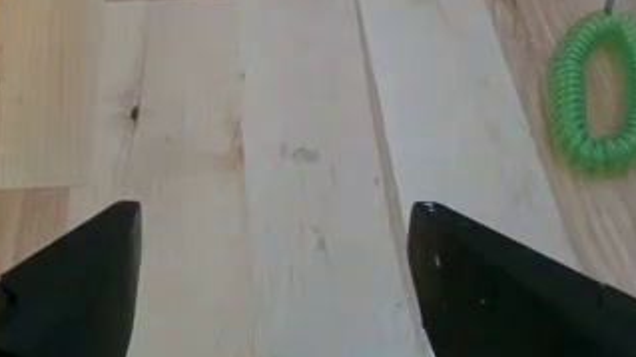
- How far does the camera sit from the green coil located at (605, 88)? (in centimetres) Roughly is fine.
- Roughly 22 centimeters from the viewpoint.
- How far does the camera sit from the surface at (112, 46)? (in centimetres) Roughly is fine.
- Roughly 21 centimeters from the viewpoint.
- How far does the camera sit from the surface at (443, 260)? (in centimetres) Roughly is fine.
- Roughly 10 centimeters from the viewpoint.
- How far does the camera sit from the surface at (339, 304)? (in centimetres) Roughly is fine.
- Roughly 18 centimeters from the viewpoint.
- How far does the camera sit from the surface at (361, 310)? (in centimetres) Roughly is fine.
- Roughly 18 centimeters from the viewpoint.
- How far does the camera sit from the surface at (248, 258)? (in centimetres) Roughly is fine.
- Roughly 18 centimeters from the viewpoint.
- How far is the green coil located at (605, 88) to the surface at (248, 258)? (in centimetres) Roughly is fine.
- They're about 13 centimeters apart.
